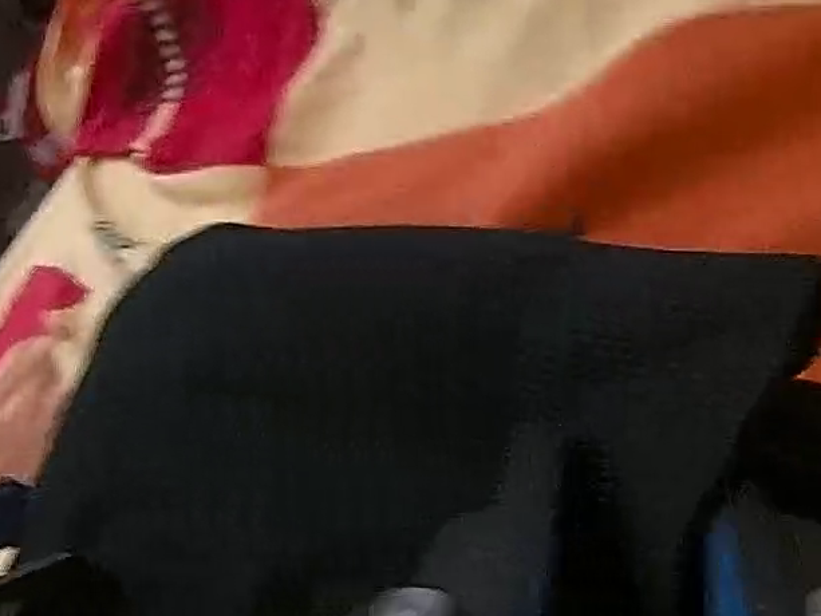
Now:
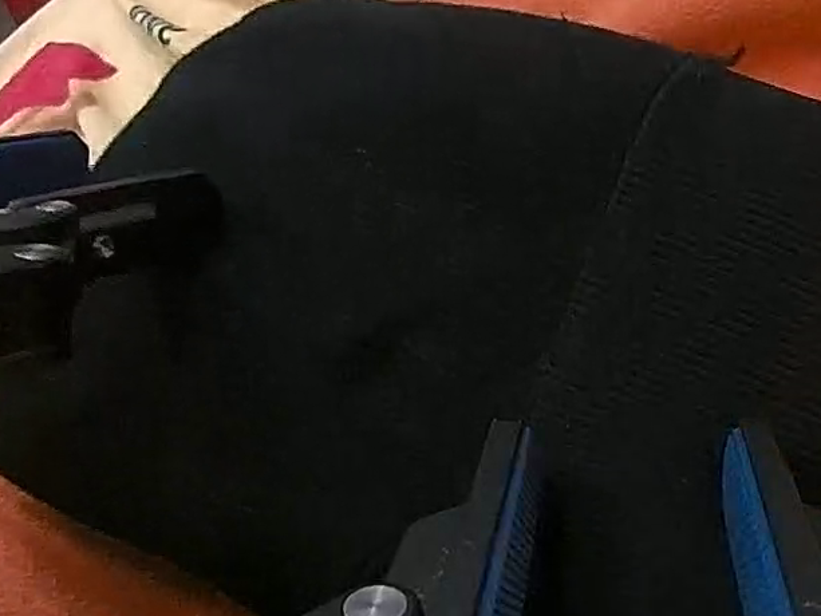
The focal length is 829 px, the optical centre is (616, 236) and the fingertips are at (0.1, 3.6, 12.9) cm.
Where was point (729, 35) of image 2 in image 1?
[639, 154]
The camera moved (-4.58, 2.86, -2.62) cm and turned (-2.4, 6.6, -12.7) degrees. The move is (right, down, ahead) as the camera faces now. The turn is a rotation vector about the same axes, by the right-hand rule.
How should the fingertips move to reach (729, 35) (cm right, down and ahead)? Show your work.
Match in image 1: (639, 154)
Lens distortion: small
Corrected for the turn = (639, 154) rotated by (2.4, -6.6, 12.7) degrees = (565, 115)
Shift in x = 565 − 729 = -164 px
Pixels from centre = 565 − 616 = -51 px
Depth = (focal length × move right − pixels from centre × move ahead) ÷ shift = (829 × (-4.58) − (-51) × (-2.62)) ÷ (-164) = (-3796.82 − 133.62) ÷ (-164) = -3930.44 ÷ (-164) = 24.0 cm
Right of the camera ≈ 3.3 cm
Down from the camera ≈ -6.0 cm
From the fingertips = (right, down, depth) − fingertips = (3.3, -6.0, 24.0) − (0.1, 3.6, 12.9) = (3.2, -9.6, 11.1) cm
Between the fingers? no
